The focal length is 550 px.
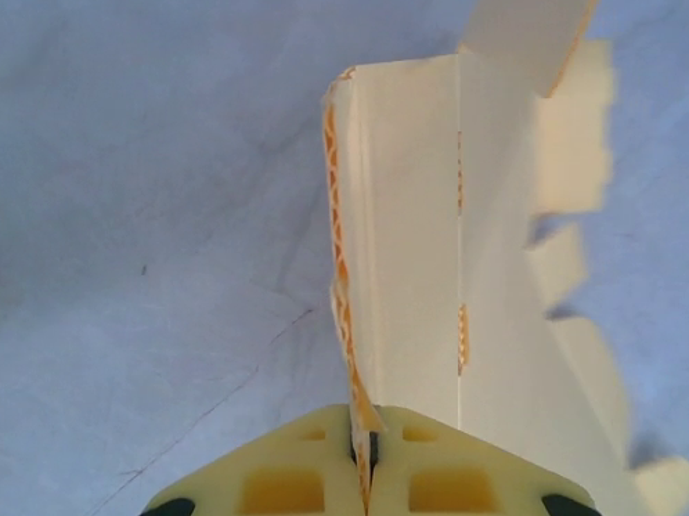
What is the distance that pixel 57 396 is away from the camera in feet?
0.707

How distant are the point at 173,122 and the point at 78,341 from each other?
0.107 metres

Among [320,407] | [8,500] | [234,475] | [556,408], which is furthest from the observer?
[556,408]

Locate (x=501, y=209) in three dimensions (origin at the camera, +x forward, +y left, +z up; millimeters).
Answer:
(312, -91, 28)

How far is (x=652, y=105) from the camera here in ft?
1.282

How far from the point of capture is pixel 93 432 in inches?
8.54

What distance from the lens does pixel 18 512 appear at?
0.665ft

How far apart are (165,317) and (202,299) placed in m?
0.017

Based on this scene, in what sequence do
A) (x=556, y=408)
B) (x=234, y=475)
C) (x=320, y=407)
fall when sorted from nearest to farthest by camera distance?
(x=234, y=475) < (x=320, y=407) < (x=556, y=408)

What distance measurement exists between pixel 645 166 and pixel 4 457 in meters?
0.399

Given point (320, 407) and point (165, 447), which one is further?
point (320, 407)

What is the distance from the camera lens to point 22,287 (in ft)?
0.721

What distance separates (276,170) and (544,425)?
0.195 metres

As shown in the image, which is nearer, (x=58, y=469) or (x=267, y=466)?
(x=267, y=466)

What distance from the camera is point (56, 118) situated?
239 mm

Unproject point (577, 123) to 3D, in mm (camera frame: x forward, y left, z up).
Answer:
(353, -156, 90)

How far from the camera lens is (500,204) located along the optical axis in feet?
1.027

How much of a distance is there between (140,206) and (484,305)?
0.593 feet

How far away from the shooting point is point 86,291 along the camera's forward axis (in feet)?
0.746

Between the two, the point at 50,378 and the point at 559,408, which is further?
the point at 559,408

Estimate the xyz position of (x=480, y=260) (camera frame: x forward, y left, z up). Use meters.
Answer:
(0.299, -0.076, -0.001)

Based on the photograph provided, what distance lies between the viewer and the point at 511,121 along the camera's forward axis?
1.078ft

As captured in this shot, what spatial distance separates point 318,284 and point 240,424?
0.072m
